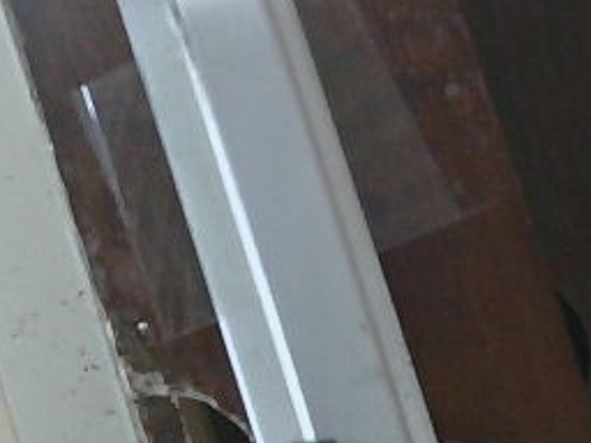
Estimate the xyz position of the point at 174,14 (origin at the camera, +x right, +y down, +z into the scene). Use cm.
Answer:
(-1.7, -3.0, 15.6)

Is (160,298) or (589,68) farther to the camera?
(589,68)

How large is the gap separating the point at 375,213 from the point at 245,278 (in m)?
0.048

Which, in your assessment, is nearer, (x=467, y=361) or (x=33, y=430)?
(x=467, y=361)

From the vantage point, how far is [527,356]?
0.208 metres

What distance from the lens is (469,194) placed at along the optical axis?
20.8cm

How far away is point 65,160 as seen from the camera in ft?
0.699

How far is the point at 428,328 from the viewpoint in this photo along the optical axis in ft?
0.681

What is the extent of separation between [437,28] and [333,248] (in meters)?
0.073

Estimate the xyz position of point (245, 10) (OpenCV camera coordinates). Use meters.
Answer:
(-0.007, -0.030, 0.152)

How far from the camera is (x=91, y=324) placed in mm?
264

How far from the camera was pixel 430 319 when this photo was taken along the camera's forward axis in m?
0.208

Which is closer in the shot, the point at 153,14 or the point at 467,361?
the point at 153,14

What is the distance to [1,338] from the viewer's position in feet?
0.863

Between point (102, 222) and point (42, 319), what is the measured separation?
5.9 centimetres

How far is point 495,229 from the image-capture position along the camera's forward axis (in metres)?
0.208

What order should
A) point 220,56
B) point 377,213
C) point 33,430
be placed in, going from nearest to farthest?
1. point 220,56
2. point 377,213
3. point 33,430

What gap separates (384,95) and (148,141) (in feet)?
0.152

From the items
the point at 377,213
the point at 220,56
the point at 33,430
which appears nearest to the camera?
the point at 220,56

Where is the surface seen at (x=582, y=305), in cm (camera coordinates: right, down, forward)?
(7.2, 2.1, 26.8)

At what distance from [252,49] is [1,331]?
0.138 meters

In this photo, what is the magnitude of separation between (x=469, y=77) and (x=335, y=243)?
0.231ft

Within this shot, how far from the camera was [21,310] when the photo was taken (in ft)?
0.865
